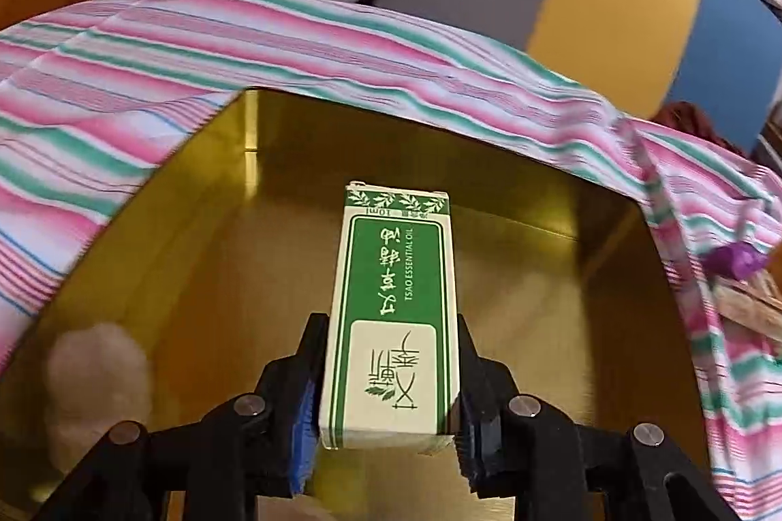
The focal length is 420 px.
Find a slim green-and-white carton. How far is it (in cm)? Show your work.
Location: (390, 324)
Edges: (331, 313), (457, 327)
Size in pixels = √((457 − 331)² + (327 − 313)²) = 127 px
Physical size ≈ 2.9 cm
Depth = focal length × physical size / size in pixels = 420 × 2.9 / 127 = 9.6 cm
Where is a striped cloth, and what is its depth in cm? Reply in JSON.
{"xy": [65, 120], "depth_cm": 26.0}
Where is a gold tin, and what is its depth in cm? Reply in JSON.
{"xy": [536, 256], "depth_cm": 25.6}
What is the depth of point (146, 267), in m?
0.182
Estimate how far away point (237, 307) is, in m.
0.191
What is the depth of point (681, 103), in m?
0.644
